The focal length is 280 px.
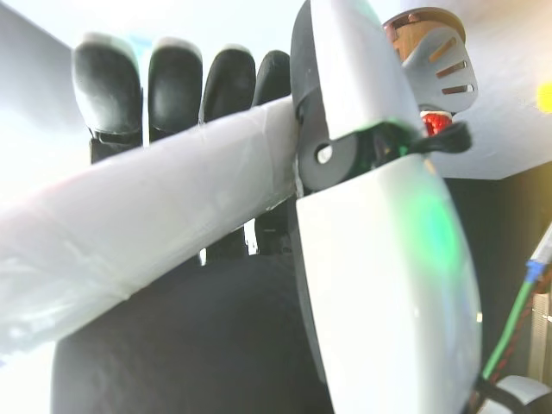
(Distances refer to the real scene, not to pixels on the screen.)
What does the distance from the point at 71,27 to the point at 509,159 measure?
2.068ft

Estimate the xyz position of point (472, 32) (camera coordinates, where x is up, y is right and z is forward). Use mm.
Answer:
(143, 146, 195)

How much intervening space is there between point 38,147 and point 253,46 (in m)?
0.236

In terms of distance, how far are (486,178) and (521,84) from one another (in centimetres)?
39.7

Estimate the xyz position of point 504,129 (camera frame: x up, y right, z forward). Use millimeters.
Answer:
(126, 306, 355)

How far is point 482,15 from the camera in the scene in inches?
7.00

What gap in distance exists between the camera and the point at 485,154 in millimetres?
456

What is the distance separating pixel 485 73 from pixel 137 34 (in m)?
0.308

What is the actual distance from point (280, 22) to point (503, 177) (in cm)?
60.4

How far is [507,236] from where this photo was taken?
1.842 feet

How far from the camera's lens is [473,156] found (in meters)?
0.469

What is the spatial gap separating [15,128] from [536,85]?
509 mm

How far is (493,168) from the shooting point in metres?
0.517

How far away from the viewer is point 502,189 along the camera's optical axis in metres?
0.570

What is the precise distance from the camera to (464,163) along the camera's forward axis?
510 mm

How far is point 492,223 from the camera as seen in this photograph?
57.9 cm

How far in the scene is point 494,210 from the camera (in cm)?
57.9

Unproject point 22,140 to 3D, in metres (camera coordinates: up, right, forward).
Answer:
(0.082, -0.253, 0.258)
